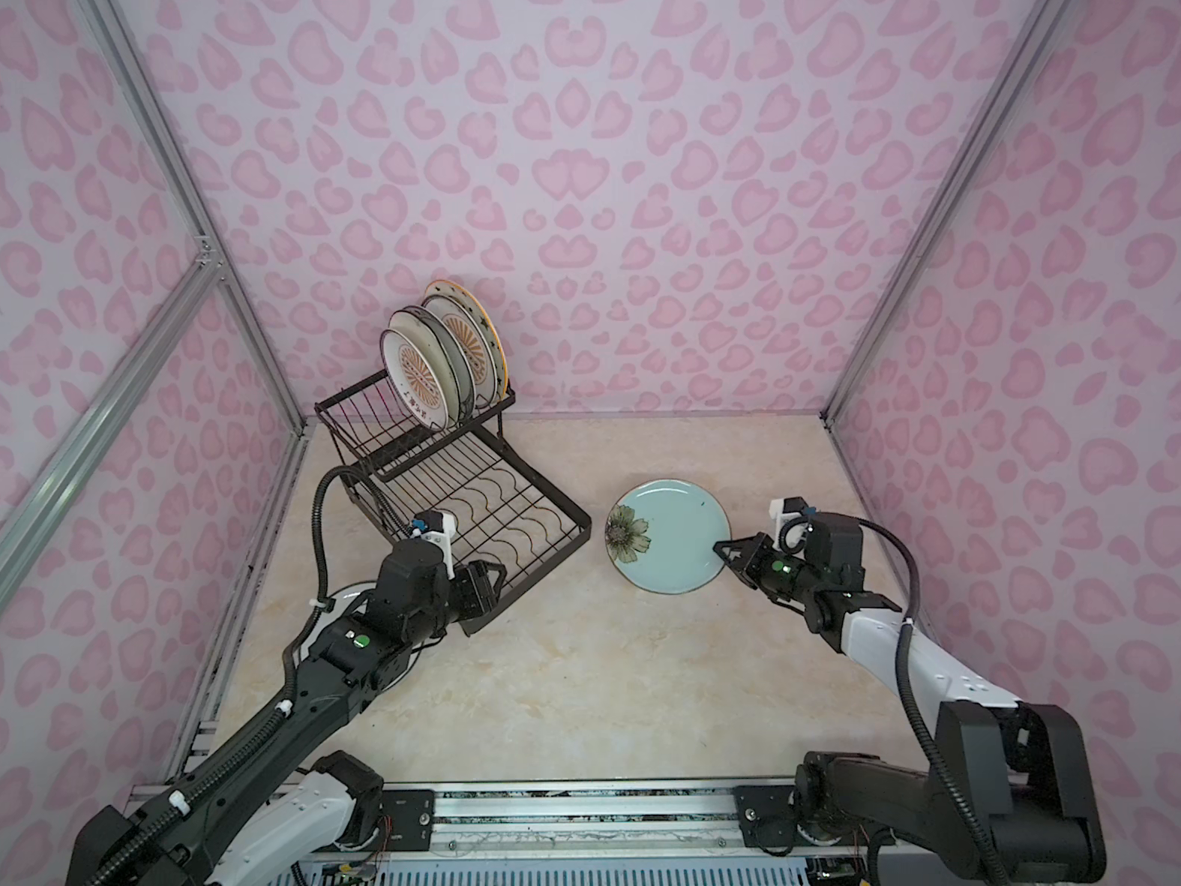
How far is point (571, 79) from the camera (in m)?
0.79
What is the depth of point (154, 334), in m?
0.80
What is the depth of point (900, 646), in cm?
53.2
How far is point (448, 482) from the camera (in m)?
1.09
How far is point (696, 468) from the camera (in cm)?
113.9
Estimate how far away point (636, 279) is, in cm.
102.5
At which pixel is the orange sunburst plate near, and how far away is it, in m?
(406, 375), 0.949 m
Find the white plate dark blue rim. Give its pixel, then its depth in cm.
(453, 346), 82.8 cm
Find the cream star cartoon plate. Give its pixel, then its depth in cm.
(434, 289), 90.2 cm
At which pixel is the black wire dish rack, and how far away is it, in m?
(498, 507), 1.053 m
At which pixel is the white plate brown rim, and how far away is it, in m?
(421, 340), 0.868 m
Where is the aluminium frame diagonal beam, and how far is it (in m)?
(30, 493), 0.614 m
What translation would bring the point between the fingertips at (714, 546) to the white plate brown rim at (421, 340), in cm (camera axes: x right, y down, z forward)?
-46.0, -32.1, -1.6
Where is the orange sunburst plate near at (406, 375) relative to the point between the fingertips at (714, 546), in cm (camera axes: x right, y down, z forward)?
-50.1, -28.0, 6.5
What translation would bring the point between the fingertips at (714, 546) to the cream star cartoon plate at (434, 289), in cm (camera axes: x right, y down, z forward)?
-44.5, -41.1, 1.8
